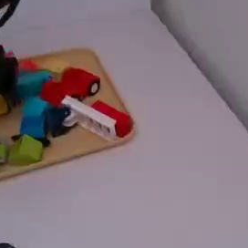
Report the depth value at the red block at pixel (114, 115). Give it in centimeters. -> The depth is 54.9 centimeters.
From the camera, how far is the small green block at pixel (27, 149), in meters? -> About 0.518 meters.
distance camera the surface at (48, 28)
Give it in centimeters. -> It's about 81.6 centimeters away.
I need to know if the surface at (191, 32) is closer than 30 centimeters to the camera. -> No.
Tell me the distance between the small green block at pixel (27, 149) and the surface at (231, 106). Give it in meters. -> Looks like 0.360 meters.
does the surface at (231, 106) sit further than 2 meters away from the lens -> No.
